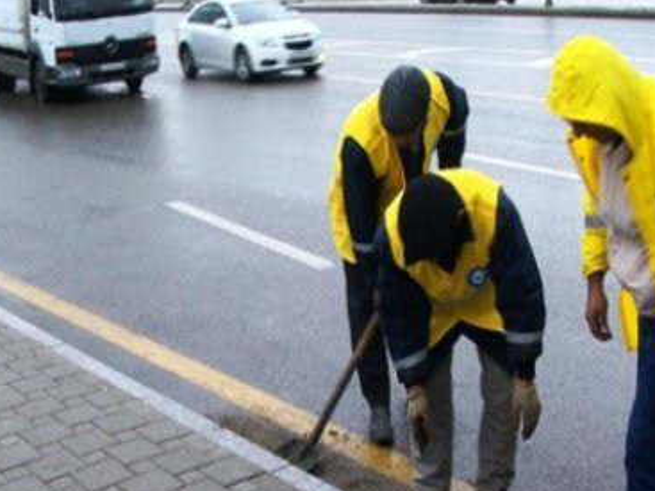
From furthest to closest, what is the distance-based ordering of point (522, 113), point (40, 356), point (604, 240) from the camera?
point (522, 113)
point (40, 356)
point (604, 240)

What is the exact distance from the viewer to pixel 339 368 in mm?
5948

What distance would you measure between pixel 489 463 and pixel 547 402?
1.28 m

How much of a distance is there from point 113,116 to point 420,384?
528 inches

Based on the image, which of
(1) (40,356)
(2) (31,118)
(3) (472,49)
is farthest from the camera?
(3) (472,49)

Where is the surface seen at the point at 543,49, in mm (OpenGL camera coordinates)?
(4107, 3736, -21670)

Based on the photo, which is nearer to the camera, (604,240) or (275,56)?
(604,240)

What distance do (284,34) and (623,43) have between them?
21.5 ft

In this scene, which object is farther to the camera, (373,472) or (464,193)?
(373,472)

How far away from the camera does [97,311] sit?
707 cm

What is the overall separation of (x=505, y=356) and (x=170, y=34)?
103 ft

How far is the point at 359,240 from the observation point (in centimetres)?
457

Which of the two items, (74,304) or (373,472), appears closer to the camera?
(373,472)

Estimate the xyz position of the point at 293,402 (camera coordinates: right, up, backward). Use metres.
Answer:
(-0.17, -0.77, -5.53)

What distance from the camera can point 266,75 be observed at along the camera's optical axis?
20.0 m

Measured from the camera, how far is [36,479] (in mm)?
4491

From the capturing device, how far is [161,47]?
2955cm

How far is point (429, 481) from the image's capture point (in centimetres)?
414

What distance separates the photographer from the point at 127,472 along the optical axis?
450 cm

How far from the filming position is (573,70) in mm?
3064

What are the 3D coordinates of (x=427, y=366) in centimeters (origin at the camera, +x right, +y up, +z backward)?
(35, -42, -393)

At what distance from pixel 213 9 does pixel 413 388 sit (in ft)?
58.8

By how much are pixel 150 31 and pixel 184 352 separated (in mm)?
14031
